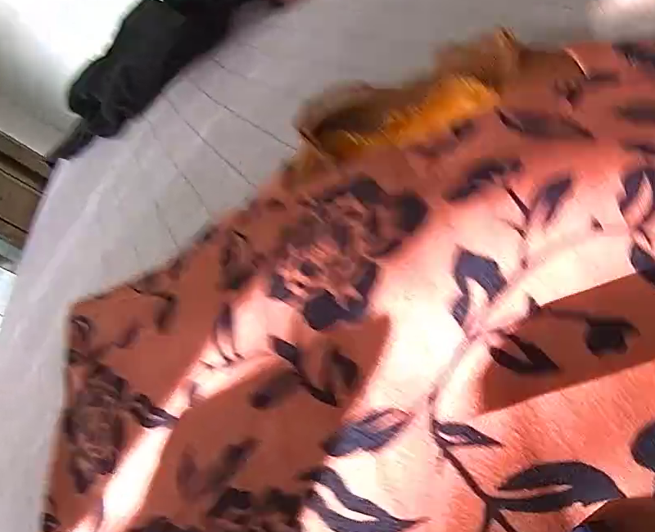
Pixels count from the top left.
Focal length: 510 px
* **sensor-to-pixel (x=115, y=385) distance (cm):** 26.6
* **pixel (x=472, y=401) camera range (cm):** 13.6
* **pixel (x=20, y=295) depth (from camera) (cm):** 65.4
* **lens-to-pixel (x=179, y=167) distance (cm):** 44.0
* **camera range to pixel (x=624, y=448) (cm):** 10.1
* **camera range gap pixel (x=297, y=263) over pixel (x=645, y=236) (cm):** 8.8
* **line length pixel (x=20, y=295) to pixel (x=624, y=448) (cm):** 76.7
